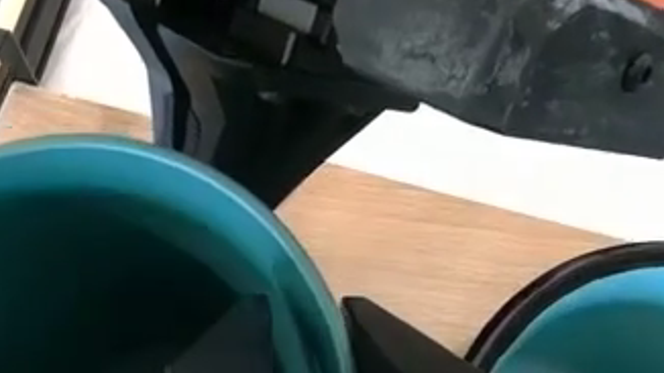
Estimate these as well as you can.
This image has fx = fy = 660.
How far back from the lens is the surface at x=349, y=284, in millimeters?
237 mm.

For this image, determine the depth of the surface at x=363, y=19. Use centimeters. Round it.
10 cm.

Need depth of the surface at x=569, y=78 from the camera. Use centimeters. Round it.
9 cm.

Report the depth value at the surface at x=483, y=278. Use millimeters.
247 mm.

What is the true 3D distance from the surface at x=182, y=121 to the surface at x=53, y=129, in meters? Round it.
0.10 m.

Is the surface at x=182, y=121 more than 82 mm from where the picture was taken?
Yes.

